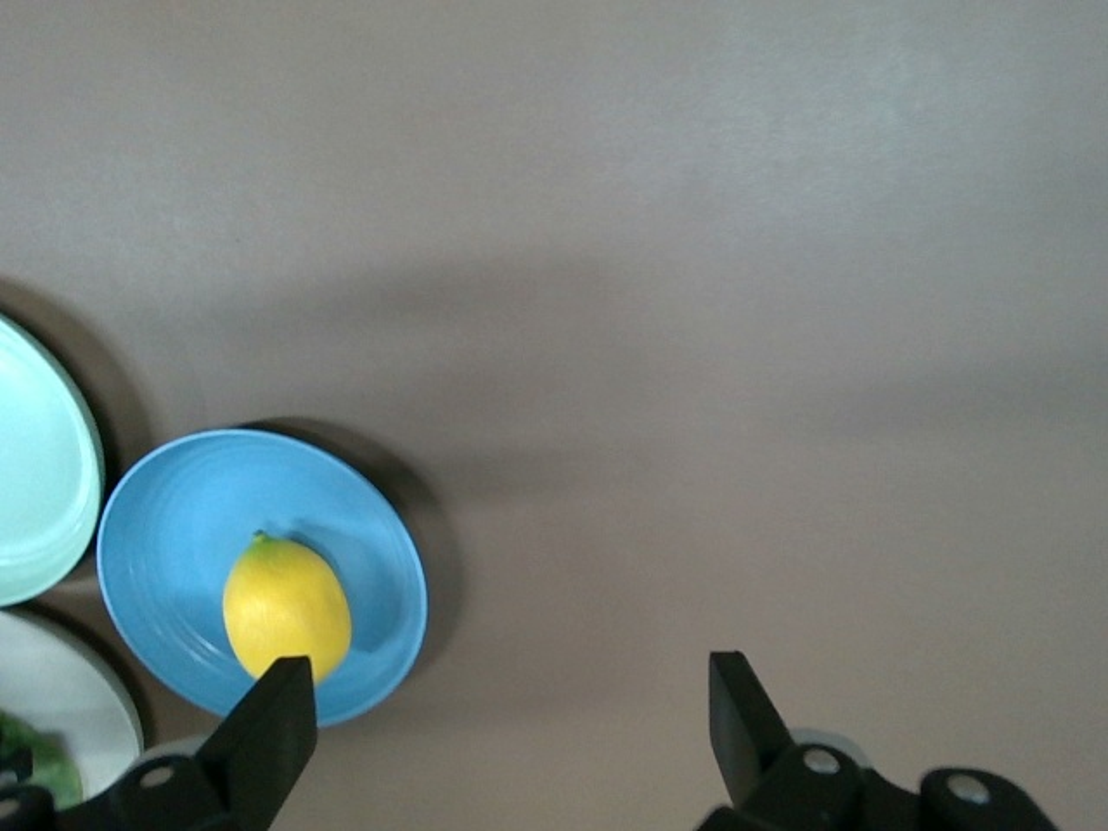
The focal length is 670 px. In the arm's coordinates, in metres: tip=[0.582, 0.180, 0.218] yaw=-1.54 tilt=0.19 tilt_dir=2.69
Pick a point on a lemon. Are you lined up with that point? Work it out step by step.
Lemon: pixel (286, 606)
Spot straight below the gripper: (569, 413)
Offset right in the image ~ -0.150 m
Offset up in the image ~ -0.092 m
Image right, in the arm's axes = (cos(yaw), sin(yaw)) = (cos(-1.54), sin(-1.54)) = (0.031, -1.000)
Image up, in the arm's axes = (-sin(yaw), cos(yaw)) = (1.000, 0.031)
Move = offset right * image right + offset up * image up = -0.150 * (0.031, -1.000) + (-0.092) * (1.000, 0.031) = (-0.097, 0.147) m
Goal = tip + move = (0.582, 0.180) + (-0.097, 0.147) = (0.485, 0.327) m
Length of the move = sqrt((-0.097)**2 + 0.147**2) = 0.176 m
Lined up (within 0.02 m)? 0.176 >= 0.02, so no
